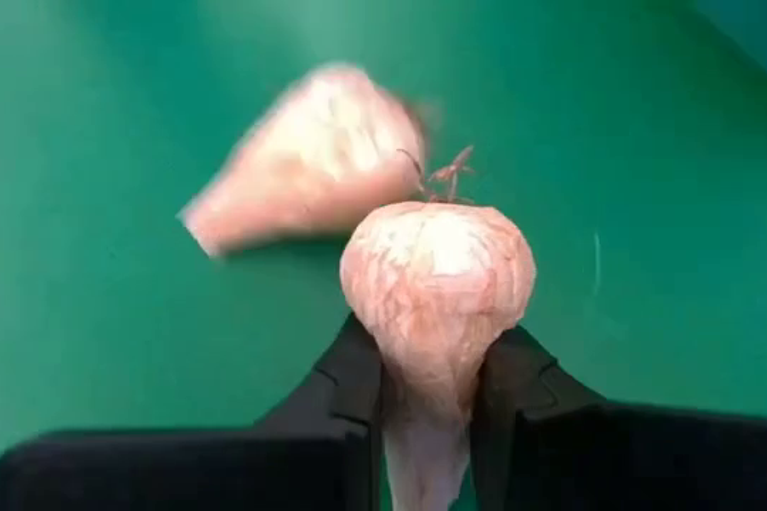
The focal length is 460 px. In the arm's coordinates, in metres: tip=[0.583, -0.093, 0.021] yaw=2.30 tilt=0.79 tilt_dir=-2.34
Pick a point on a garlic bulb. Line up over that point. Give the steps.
Garlic bulb: at (325, 158)
Spot straight below the gripper: (398, 331)
Gap right in the picture ≈ -0.017 m
Gap up in the picture ≈ 0.042 m
Picture right, in the arm's axes = (cos(yaw), sin(yaw)) = (cos(2.30), sin(2.30)) = (-0.666, 0.746)
Picture up, in the arm's axes = (-sin(yaw), cos(yaw)) = (-0.746, -0.666)
Move = gap right × picture right + gap up × picture up = -0.017 × (-0.666, 0.746) + 0.042 × (-0.746, -0.666) = (-0.020, -0.041) m
Target = tip + move = (0.583, -0.093) + (-0.020, -0.041) = (0.563, -0.134) m
Length of the move = √((-0.020)² + (-0.041)²) = 0.046 m
Lined up before moving (within 0.02 m)? 0.046 ≥ 0.02, so no
